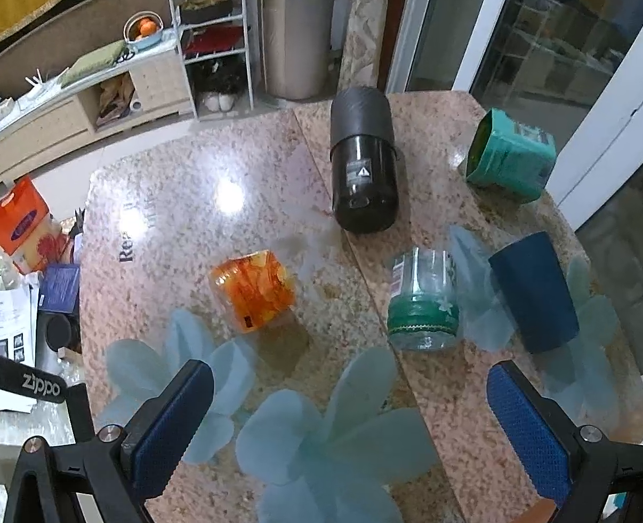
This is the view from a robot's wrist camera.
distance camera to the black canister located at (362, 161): 32 centimetres
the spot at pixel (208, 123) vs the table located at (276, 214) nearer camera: the table located at (276, 214)
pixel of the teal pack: (511, 156)
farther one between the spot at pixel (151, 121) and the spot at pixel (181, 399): the spot at pixel (151, 121)
